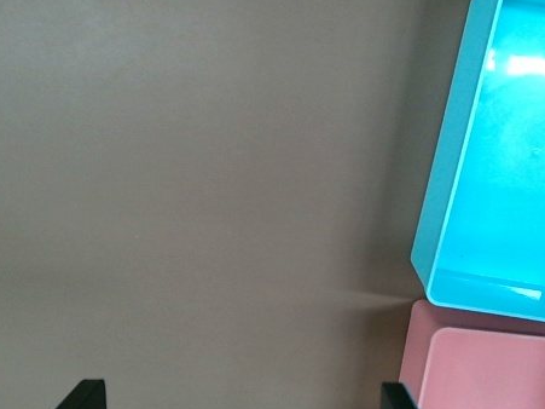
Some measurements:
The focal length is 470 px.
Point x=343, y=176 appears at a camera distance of 0.529 meters.
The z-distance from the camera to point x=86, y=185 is 0.537 meters.
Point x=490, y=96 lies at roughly 0.512 meters from the camera.
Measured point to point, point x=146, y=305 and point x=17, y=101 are 0.273 meters apart.
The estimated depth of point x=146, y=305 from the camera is 0.562 meters.
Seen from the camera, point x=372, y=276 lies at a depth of 0.550 meters.
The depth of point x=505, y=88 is 0.510 meters.
